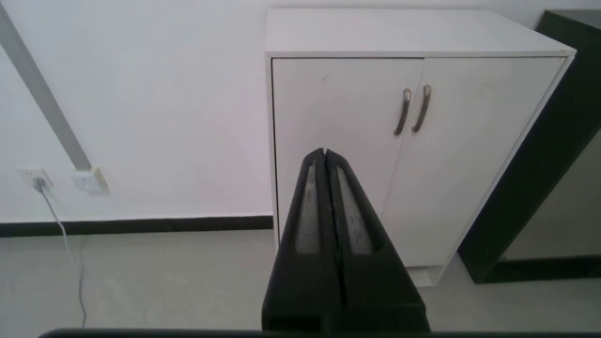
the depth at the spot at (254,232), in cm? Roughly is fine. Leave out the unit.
110

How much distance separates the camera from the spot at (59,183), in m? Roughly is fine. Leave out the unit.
0.92

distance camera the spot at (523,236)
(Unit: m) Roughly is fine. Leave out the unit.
0.83

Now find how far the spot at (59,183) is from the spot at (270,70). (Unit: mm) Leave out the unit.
852

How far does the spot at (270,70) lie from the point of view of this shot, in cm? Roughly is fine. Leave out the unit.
45

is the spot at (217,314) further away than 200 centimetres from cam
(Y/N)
N

